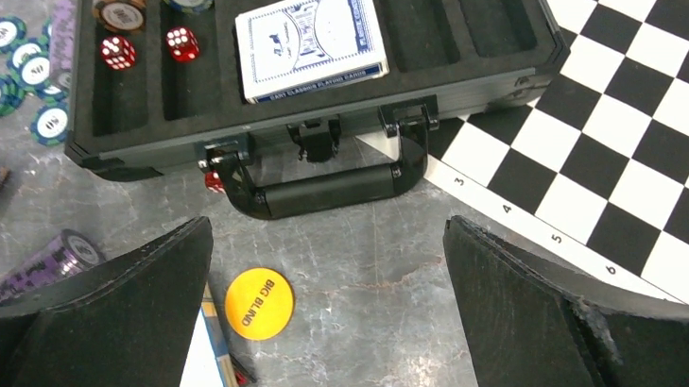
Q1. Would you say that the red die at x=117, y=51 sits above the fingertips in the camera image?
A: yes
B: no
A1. A

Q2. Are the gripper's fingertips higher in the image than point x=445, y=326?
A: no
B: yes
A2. B

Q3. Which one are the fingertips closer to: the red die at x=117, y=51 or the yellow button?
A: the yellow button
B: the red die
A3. A

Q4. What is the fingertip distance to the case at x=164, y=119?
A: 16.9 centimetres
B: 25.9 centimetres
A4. A

